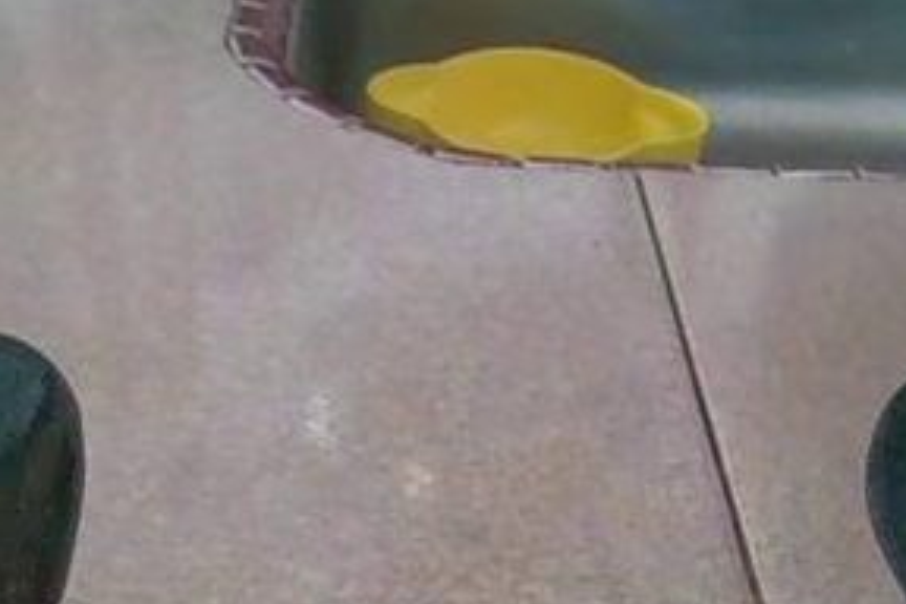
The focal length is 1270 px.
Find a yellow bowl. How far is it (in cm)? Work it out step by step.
Pixel: (514, 102)
Endpoints: (369, 94), (705, 113)
Apparent span = sqrt((705 - 369)**2 + (113 - 94)**2) = 337 px
Physical span ~ 14.4 cm
Distance from the camera = focal length * physical span / apparent span = 1270 * 14.4 / 337 = 54.3 cm
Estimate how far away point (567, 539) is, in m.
0.195
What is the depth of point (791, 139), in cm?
61.6
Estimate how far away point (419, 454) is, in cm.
21.0
